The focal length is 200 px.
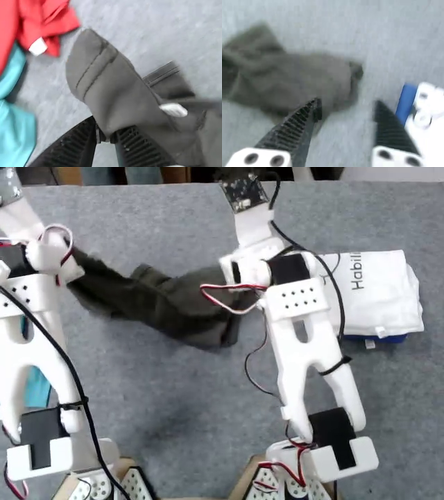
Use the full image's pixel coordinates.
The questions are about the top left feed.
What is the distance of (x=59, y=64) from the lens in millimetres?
282

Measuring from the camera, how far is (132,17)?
1.001ft

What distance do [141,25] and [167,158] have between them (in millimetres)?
253

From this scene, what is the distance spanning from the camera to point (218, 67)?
31.2 centimetres

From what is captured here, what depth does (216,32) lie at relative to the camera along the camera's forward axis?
0.32 meters

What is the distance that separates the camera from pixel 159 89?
0.29 meters

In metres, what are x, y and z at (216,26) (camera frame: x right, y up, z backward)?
(0.174, 0.094, -0.320)

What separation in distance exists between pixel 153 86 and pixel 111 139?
18.7 centimetres

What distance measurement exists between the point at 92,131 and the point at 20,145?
0.591ft

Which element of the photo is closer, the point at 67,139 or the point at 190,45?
the point at 67,139

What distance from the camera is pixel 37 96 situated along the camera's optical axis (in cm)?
27.4

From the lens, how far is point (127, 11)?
305 mm

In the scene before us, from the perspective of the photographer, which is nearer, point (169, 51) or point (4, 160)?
point (4, 160)

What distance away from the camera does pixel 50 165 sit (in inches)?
3.20

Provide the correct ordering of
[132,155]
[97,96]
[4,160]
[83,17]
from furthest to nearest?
[83,17]
[4,160]
[97,96]
[132,155]

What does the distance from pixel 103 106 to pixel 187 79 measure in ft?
0.74

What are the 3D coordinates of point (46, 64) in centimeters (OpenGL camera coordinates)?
(-9.2, 2.7, -28.0)
